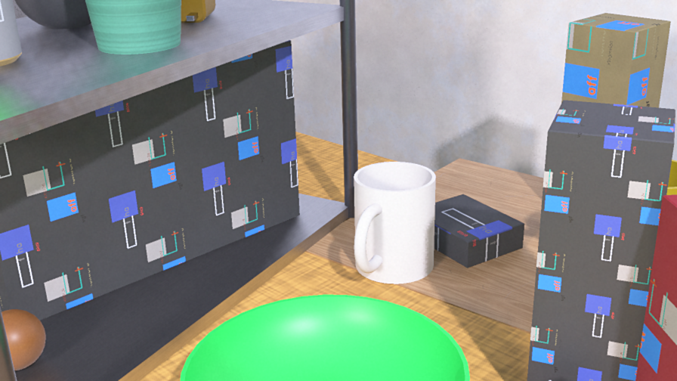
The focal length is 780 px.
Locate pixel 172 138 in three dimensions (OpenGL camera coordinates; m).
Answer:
(-0.139, 0.044, -0.656)

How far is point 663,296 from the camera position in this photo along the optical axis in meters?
0.438

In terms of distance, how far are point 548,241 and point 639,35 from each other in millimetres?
312

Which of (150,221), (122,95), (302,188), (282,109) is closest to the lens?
(122,95)

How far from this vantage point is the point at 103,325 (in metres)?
0.607

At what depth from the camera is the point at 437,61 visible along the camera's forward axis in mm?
1255

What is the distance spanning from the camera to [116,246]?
2.121 ft

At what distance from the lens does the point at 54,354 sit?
57.2cm

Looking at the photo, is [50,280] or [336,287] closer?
[50,280]

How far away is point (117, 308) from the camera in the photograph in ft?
2.066

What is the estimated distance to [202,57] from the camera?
0.561m

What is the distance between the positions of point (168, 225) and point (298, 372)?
7.69 inches

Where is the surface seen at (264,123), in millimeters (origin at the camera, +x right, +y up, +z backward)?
(-69, 62, -722)

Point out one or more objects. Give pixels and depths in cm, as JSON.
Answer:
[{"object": "box", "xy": [474, 231], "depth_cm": 71.1}, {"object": "mug", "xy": [394, 221], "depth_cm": 65.8}, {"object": "ball", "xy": [23, 337], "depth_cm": 53.7}]

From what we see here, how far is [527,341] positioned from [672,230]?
0.202 m

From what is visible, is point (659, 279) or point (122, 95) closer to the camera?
point (659, 279)

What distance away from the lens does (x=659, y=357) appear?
1.464 feet

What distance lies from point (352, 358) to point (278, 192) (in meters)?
0.237
